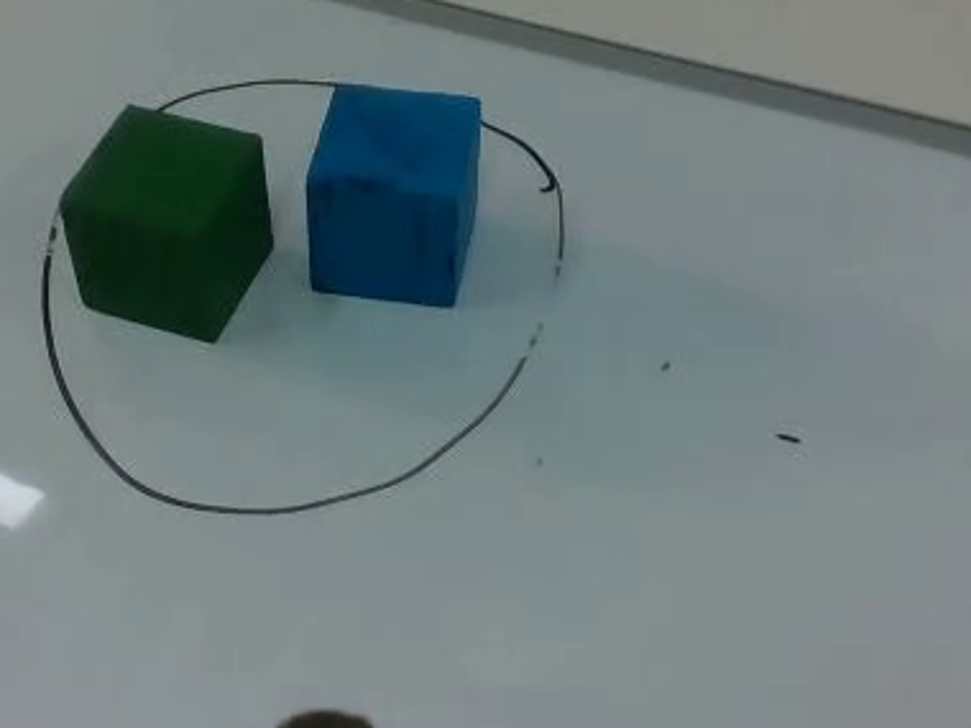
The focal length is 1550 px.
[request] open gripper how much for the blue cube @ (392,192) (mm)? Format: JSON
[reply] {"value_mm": 52}
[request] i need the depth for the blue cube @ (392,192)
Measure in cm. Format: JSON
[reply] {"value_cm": 47.3}
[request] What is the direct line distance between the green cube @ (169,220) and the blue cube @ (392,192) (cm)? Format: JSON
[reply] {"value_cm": 6.8}
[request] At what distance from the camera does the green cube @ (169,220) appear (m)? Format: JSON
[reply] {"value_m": 0.473}
